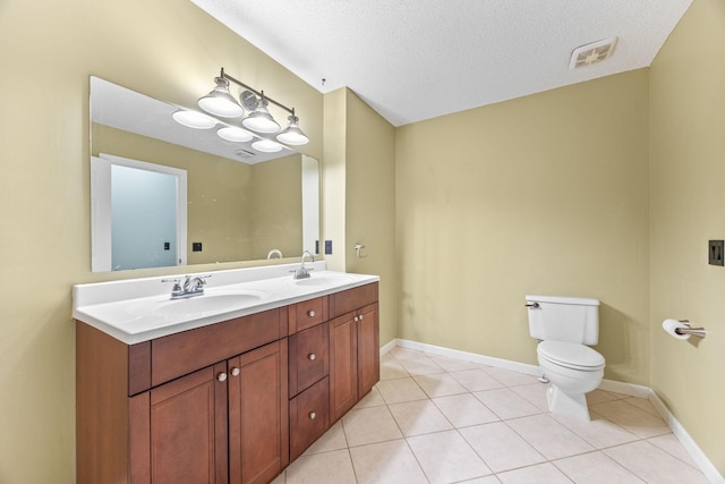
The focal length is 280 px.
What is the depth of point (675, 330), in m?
1.402
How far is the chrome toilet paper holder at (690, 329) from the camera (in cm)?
137.1
